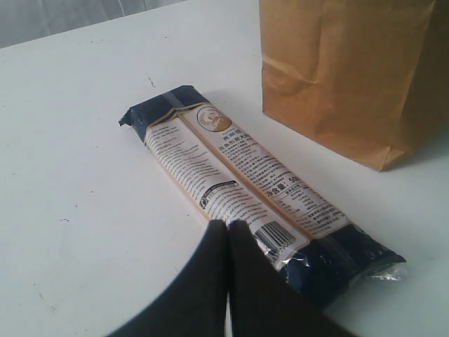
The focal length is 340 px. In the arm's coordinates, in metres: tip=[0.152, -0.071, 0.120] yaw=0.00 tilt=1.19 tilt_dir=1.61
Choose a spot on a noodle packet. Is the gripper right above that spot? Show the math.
Noodle packet: pixel (245, 182)
Going straight down, the gripper lands: below the picture
Offset right in the picture ≈ 0.007 m
Offset up in the picture ≈ 0.118 m
Picture right, in the arm's axes = (cos(yaw), sin(yaw)) = (cos(0.00), sin(0.00)) = (1.000, 0.000)
Picture up, in the arm's axes = (-sin(yaw), cos(yaw)) = (0.000, 1.000)
Move = offset right × picture right + offset up × picture up = 0.007 × (1.000, 0.000) + 0.118 × (0.000, 1.000) = (0.007, 0.118) m
Goal = tip + move = (0.152, -0.071) + (0.007, 0.118) = (0.159, 0.047) m
Length of the move = √(0.007² + 0.118²) = 0.118 m
Lined up (within 0.02 m)? 0.118 ≥ 0.02, so no
